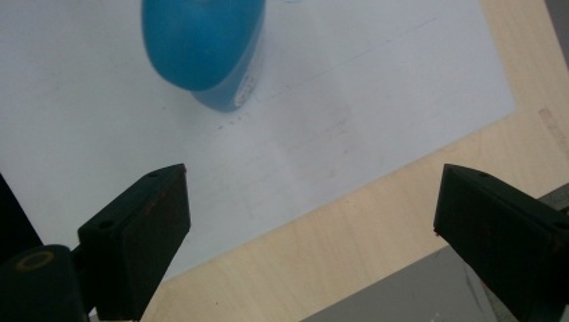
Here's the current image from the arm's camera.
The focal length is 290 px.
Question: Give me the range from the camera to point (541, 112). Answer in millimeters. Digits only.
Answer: 330

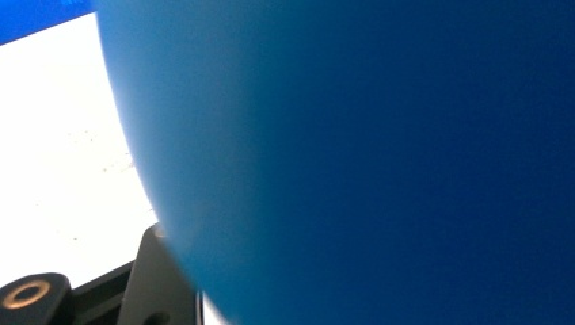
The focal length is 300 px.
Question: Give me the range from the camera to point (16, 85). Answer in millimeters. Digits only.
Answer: 268

